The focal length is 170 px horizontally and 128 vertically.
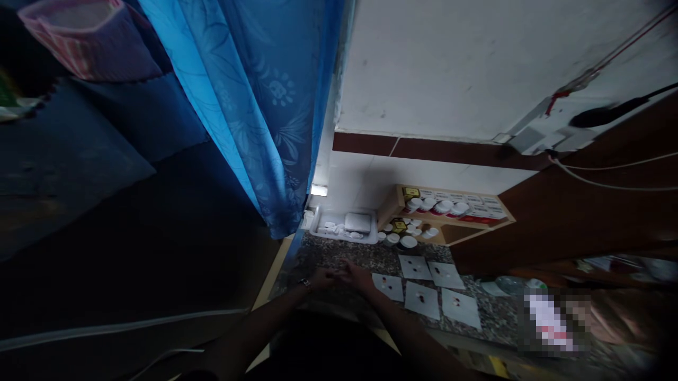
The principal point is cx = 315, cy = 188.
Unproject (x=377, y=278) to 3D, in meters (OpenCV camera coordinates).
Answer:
(0.219, 0.419, 0.590)

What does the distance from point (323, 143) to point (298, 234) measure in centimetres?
50.7

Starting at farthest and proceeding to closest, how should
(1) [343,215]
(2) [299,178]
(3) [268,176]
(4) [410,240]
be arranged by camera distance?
1. (1) [343,215]
2. (4) [410,240]
3. (3) [268,176]
4. (2) [299,178]

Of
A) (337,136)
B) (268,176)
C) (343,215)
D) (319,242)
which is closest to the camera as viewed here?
(337,136)

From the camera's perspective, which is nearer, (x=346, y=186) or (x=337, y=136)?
(x=337, y=136)

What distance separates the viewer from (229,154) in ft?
1.67

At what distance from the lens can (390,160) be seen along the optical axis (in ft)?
1.59

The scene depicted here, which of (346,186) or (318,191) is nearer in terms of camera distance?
(346,186)

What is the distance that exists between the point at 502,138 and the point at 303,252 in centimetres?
73.3

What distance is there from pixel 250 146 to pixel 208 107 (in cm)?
13.4

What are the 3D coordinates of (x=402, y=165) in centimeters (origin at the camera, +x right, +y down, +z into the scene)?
(25.6, -9.0, 49.1)

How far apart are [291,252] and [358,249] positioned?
27.0 centimetres

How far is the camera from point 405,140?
16.59 inches

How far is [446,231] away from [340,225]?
0.47 m

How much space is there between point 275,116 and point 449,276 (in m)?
0.86

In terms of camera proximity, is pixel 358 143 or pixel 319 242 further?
pixel 319 242

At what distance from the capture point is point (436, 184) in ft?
1.74

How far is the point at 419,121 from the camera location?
0.38 m

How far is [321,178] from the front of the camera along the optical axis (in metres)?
0.72

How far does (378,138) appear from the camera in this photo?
43.5 centimetres

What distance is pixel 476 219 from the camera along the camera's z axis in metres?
0.51

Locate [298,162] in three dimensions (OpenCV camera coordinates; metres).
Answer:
(-0.042, -0.087, 0.412)

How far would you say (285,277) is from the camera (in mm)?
602
